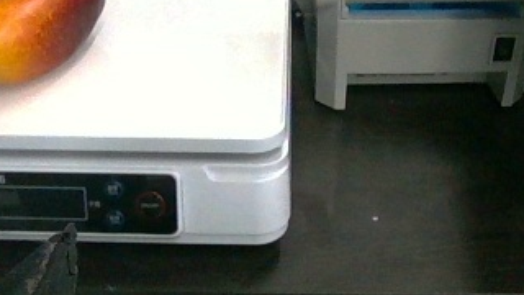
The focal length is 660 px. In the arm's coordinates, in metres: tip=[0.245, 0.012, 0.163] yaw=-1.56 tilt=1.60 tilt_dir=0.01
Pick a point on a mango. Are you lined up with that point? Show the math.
Mango: pixel (22, 23)
Where the gripper would land if lowered straight down: below the picture
Error right in the picture ≈ -0.162 m
Error up in the picture ≈ 0.279 m
Picture right, in the arm's axes = (cos(yaw), sin(yaw)) = (cos(-1.56), sin(-1.56)) = (0.011, -1.000)
Picture up, in the arm's axes = (-sin(yaw), cos(yaw)) = (1.000, 0.011)
Move = error right · picture right + error up · picture up = -0.162 · (0.011, -1.000) + 0.279 · (1.000, 0.011) = (0.277, 0.165) m
Goal = tip + move = (0.245, 0.012) + (0.277, 0.165) = (0.522, 0.177) m
Length of the move = √(0.277² + 0.165²) = 0.322 m
Lined up (within 0.02 m)? 0.322 ≥ 0.02, so no
